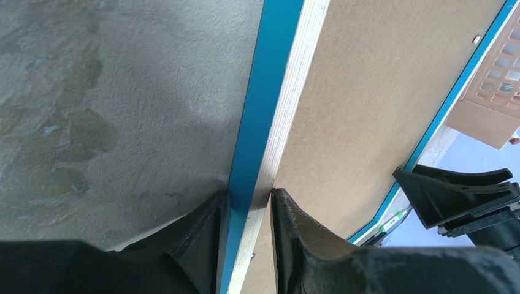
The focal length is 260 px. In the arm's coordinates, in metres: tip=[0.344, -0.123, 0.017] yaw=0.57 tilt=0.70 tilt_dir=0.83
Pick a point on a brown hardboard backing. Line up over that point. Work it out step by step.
Brown hardboard backing: at (396, 47)
Where the gripper would land: (250, 193)
Gap right in the image ≈ 0.137 m
Gap up in the image ≈ 0.053 m
Image right, in the arm's axes = (cos(yaw), sin(yaw)) = (cos(0.57), sin(0.57)) = (0.842, 0.540)
Image up, in the arm's axes = (-sin(yaw), cos(yaw)) = (-0.540, 0.842)
Move = gap right · image right + gap up · image up = 0.137 · (0.842, 0.540) + 0.053 · (-0.540, 0.842) = (0.087, 0.119) m
Goal = tip + move = (0.344, -0.123) + (0.087, 0.119) = (0.431, -0.004) m
Length of the move = √(0.087² + 0.119²) = 0.147 m
Lined up to begin with (within 0.02 m)? 0.147 ≥ 0.02, so no
